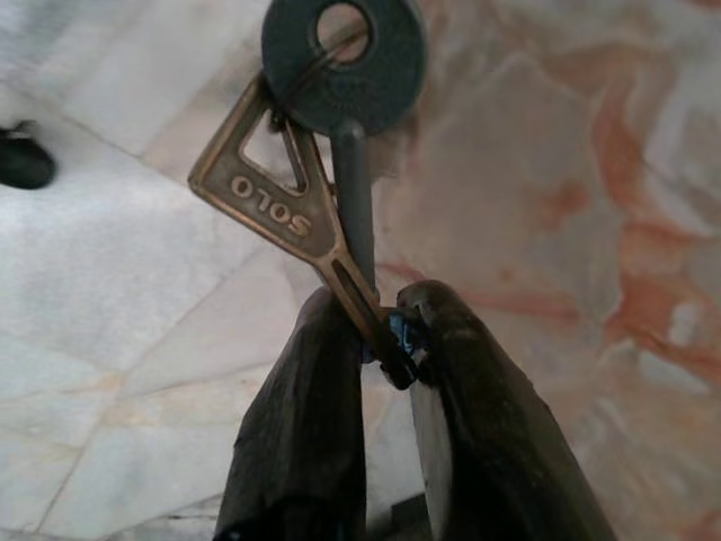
The segment joining the dark round-headed key at pixel (x=344, y=51) and the brass key at pixel (x=286, y=214) has a length of 3.1 cm.
From the viewpoint of this photo, the dark round-headed key at pixel (x=344, y=51) is 8.1 cm away.
In terms of distance to the camera, between point (x=416, y=371) and point (x=8, y=120) the larger belongs to point (x=8, y=120).
The depth at the brass key at pixel (x=286, y=214) is 8.1 cm.
